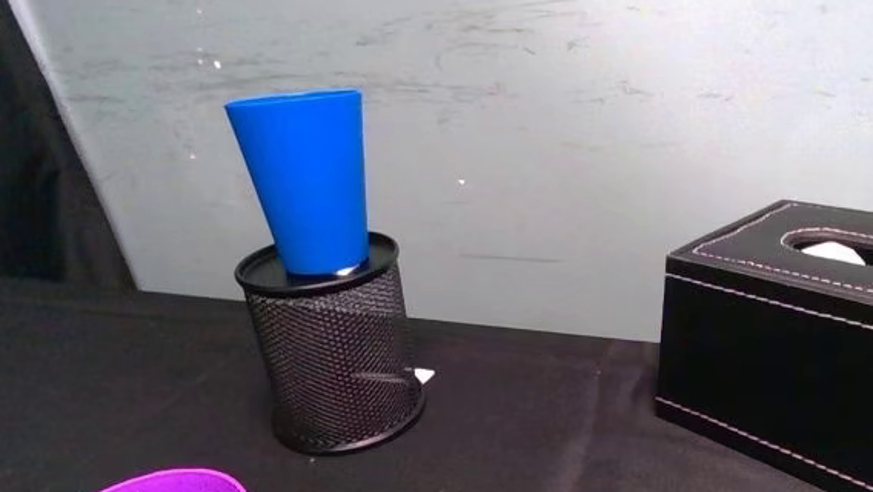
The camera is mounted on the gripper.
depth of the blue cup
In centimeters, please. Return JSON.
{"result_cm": 26.4}

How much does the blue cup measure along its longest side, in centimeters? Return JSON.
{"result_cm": 8.5}

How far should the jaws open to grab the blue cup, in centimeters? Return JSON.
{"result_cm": 5.0}

